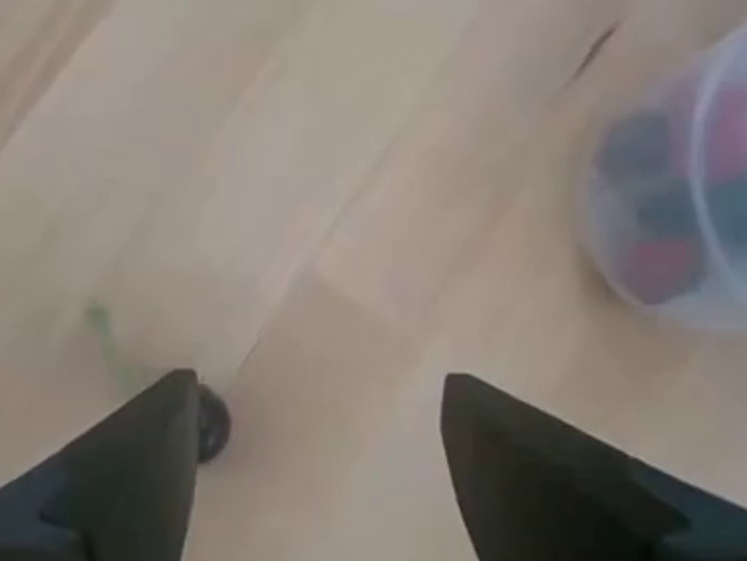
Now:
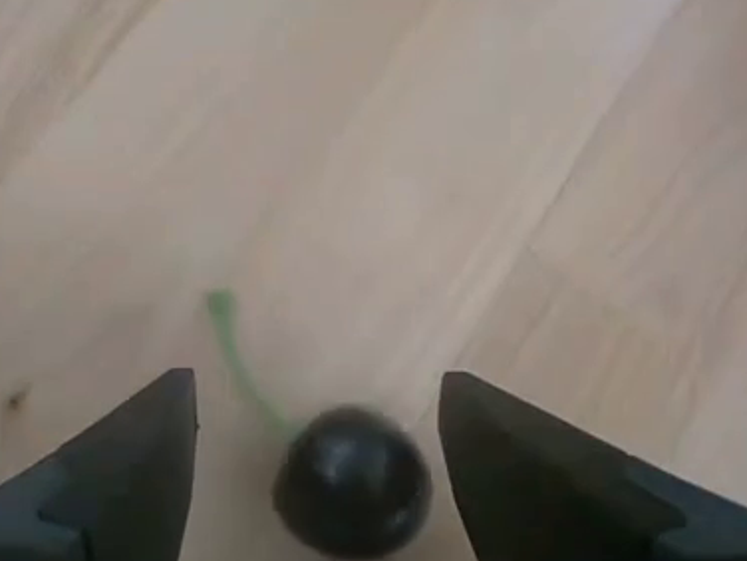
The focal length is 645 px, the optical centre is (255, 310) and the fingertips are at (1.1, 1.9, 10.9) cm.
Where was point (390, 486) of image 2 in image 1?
[208, 422]
